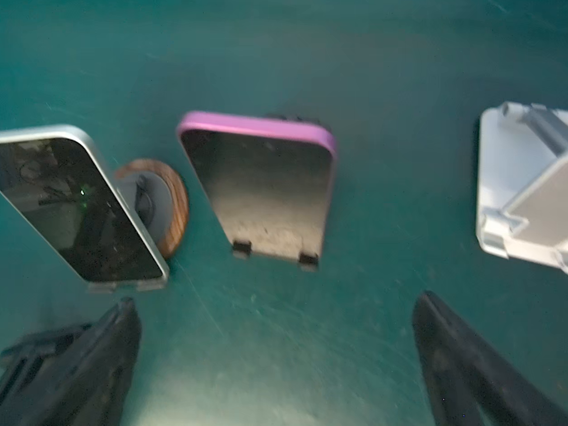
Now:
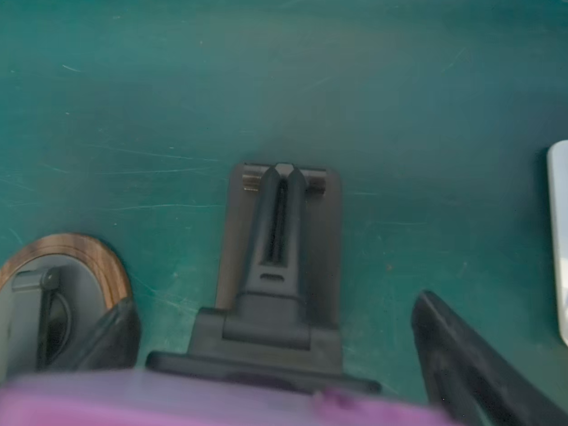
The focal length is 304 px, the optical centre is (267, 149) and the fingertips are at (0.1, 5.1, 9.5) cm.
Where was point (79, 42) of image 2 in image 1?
[158, 38]
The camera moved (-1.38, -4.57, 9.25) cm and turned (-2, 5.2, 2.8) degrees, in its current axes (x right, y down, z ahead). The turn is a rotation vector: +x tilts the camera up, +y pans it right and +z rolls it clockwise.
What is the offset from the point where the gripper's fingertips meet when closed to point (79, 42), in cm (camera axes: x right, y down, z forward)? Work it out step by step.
Match in image 1: (158, 38)
Lens distortion: small
With the camera's turn undone = (158, 38) rotated by (2, -5.2, -2.8) degrees = (118, 28)
Parallax in x = 118 - 79 = 39 px
Pixels from centre = 118 - 267 = -149 px
Depth = (focal length * move right - pixels from centre * move ahead) / parallax = (304 * (-1.38) - (-149) * 9.25) / 39 = (-419.52 - (-1378.25)) / 39 = 958.73 / 39 = 24.6 cm
Right of the camera ~ -15.3 cm
Down from the camera ~ -8.1 cm
From the fingertips = (right, down, depth) - fingertips = (-15.3, -8.1, 24.6) - (0.1, 5.1, 9.5) = (-15.4, -13.2, 15.1) cm
Between the fingers? no
